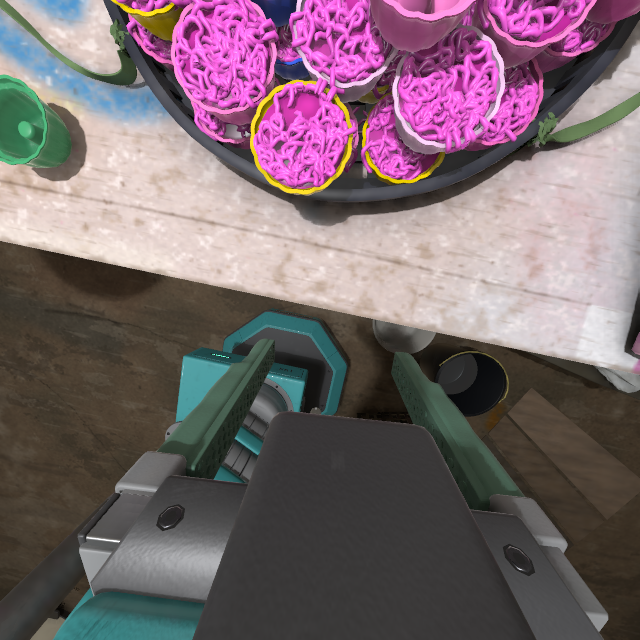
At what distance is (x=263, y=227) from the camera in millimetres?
208

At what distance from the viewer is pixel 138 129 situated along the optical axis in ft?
0.66

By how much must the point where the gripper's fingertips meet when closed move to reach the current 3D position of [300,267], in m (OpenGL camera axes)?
(-0.026, 0.071, -0.045)

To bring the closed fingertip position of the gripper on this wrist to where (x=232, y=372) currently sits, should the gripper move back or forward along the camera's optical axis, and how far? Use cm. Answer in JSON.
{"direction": "back", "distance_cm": 4.7}

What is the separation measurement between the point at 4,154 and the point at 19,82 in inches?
2.05

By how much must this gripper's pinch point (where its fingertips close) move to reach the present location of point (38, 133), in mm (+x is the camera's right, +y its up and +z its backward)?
(-231, 172, -24)

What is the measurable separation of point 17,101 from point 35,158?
0.169 feet

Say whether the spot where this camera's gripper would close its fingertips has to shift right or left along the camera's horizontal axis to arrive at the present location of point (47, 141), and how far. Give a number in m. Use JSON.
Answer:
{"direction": "left", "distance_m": 0.213}

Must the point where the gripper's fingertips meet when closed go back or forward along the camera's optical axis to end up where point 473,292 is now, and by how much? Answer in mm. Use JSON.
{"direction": "forward", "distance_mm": 41}

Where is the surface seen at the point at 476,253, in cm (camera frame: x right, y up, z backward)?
(13.1, 5.6, -20.3)

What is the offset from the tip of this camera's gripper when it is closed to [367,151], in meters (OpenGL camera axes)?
(0.024, 0.143, -0.002)

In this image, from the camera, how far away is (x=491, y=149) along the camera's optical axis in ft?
0.59

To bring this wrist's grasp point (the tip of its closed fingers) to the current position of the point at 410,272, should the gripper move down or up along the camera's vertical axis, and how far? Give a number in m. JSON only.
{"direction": "up", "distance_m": 0.066}

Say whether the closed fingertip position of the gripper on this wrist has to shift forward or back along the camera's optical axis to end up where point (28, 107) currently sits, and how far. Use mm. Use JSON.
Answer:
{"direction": "forward", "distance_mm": 27}

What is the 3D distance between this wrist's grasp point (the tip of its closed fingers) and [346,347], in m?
0.83

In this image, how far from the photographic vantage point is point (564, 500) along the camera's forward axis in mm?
1046

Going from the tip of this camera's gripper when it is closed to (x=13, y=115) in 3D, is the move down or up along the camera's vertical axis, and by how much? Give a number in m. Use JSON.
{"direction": "up", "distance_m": 0.188}

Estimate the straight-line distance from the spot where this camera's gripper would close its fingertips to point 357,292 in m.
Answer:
0.07

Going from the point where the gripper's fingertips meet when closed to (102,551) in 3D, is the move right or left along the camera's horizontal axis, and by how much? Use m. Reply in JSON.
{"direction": "left", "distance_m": 0.055}

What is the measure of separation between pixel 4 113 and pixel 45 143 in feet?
0.18
